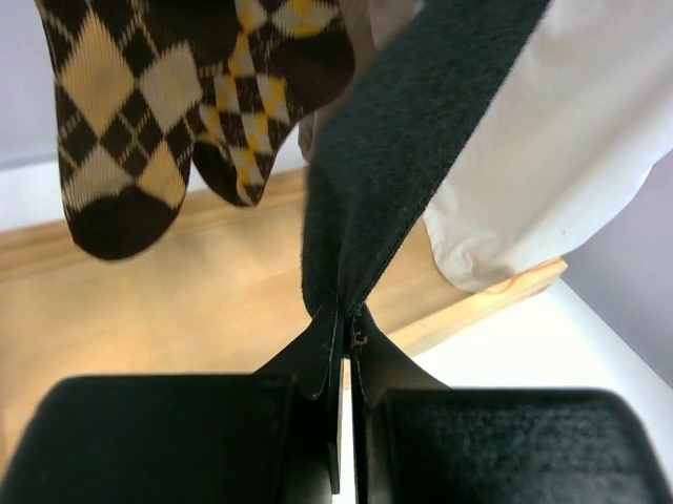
If you stretched a string from the spot at pixel <570, 218> straight to the spot at pixel <641, 120>, how long would it be?
=> 9.1cm.
Say whether the spot at pixel <357, 365> is located less than 7cm from the camera that shot this. Return a boolean.
=> False
If I'm looking through this camera, how far away is the spot at pixel <401, 90>?
=> 11.7cm.
Relative to the camera, is the spot at pixel <570, 218> nearer than the spot at pixel <231, 125>? Return a boolean.
=> False
Does the spot at pixel <641, 120> fall at a range of less than 60cm from the camera? Return a boolean.
=> True
